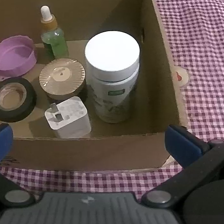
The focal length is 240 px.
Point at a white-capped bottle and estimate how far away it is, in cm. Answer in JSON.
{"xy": [113, 75], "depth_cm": 22.2}
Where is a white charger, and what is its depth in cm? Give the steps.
Position in the image: (68, 116)
Opposite edges: (50, 127), (87, 113)
Apparent size = √((87 − 50)² + (127 − 113)²) = 40 px
True size ≈ 4.3 cm
Depth = focal length × true size / apparent size = 240 × 4.3 / 40 = 25.8 cm
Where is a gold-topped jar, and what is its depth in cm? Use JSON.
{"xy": [62, 79], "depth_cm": 30.7}
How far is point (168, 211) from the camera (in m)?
0.05
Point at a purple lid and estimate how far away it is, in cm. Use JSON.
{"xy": [14, 57], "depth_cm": 39.4}
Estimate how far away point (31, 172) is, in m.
0.29
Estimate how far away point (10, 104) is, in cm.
33.9
